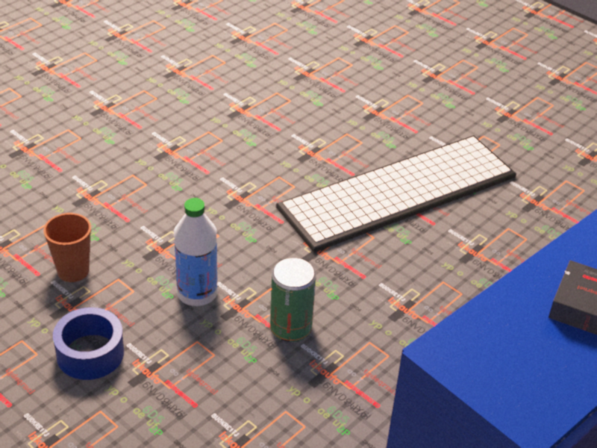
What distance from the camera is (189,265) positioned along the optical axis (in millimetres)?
1591

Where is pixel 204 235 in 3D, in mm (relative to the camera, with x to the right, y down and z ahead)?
(-141, 17, 1565)

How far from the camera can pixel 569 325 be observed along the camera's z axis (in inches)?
46.58

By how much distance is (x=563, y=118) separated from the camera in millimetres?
2070

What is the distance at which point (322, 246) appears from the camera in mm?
1749

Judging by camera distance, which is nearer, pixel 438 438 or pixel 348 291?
pixel 438 438

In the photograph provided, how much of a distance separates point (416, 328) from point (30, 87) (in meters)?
0.94

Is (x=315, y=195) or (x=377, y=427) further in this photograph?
(x=315, y=195)

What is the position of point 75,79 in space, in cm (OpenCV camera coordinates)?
(-44.8, -29.0, 209.7)

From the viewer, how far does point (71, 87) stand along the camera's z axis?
2.08 metres

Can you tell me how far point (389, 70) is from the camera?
2170 millimetres

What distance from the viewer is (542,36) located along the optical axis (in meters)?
2.29

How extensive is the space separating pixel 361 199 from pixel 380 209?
0.04m

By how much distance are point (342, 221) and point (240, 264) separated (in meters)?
0.20

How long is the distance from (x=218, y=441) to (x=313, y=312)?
252 mm

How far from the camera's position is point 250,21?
2290 millimetres

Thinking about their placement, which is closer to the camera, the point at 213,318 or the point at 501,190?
the point at 213,318
